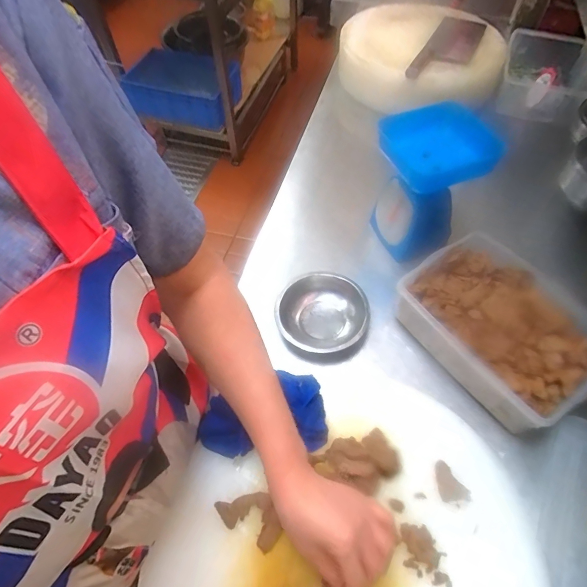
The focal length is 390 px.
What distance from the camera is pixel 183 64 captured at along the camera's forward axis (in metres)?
1.817

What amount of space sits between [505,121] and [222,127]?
122.3 cm

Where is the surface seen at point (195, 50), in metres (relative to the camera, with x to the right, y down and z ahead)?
(-0.414, -1.043, 1.765)

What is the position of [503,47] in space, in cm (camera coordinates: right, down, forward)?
(45.4, -52.6, 82.7)

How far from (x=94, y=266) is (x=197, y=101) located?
179.9 cm

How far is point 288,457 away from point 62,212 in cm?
27.0

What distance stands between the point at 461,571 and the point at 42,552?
37.6 cm

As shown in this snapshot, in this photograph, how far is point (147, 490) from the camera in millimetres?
358

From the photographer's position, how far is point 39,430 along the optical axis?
8.08 inches

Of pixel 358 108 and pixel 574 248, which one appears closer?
pixel 574 248

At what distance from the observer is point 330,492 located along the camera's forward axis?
352mm

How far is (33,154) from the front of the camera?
0.195 metres

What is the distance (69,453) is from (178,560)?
0.767ft

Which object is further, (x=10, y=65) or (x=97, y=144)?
(x=97, y=144)

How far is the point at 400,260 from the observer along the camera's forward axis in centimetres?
68.8

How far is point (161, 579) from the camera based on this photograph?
0.376 m

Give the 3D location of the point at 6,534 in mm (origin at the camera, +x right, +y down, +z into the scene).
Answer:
(-151, 128, 210)

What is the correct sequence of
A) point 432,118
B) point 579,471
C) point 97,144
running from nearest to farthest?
point 97,144, point 579,471, point 432,118

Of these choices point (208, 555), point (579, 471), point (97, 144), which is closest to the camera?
point (97, 144)

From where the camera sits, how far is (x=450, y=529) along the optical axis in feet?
1.277

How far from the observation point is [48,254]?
21.0 cm

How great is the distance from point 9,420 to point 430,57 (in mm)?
948

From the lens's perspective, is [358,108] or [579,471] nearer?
[579,471]
